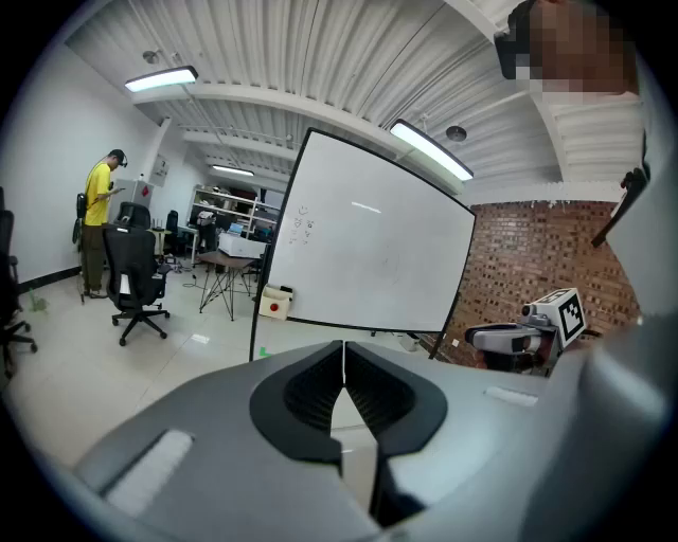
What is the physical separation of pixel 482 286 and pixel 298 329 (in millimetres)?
2539

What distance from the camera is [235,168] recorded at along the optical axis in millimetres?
3131

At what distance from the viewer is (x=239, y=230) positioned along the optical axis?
137.32 inches

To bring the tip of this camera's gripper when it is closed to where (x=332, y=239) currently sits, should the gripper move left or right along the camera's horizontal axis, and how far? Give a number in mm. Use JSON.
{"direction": "left", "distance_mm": 55}

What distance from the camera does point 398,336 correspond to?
2.58 meters

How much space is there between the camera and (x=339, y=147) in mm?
636

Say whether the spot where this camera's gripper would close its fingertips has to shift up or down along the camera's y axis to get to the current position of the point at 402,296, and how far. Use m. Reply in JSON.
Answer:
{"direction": "down", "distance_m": 0.127}

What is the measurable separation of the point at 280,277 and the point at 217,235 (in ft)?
11.25

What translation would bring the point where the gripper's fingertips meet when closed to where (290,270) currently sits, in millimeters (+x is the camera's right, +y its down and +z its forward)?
(-233, -29, 563)

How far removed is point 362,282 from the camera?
77.2 centimetres

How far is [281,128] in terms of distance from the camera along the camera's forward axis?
2080 millimetres

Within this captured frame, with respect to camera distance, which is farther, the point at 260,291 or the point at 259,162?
the point at 259,162

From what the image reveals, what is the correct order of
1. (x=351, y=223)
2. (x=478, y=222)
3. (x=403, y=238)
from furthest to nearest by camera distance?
(x=478, y=222) → (x=403, y=238) → (x=351, y=223)

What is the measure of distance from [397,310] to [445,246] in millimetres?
497

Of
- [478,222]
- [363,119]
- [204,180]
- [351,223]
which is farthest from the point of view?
[204,180]

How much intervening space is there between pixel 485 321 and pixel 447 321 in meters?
1.21

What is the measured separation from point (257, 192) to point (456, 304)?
5097mm

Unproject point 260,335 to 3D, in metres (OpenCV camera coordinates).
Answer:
(-0.963, 0.823, 1.656)

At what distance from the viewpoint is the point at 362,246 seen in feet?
2.43

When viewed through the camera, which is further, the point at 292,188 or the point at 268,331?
the point at 268,331

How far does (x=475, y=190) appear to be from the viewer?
1980 millimetres

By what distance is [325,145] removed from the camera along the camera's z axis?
62.0 cm

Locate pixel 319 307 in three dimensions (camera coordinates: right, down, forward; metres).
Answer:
(-0.110, 0.202, 0.732)

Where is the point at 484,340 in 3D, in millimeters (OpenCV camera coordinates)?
(194, 104, 164)

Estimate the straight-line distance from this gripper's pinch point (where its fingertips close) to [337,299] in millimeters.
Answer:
652

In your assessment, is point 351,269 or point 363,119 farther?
point 363,119

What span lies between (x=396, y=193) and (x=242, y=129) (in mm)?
3335
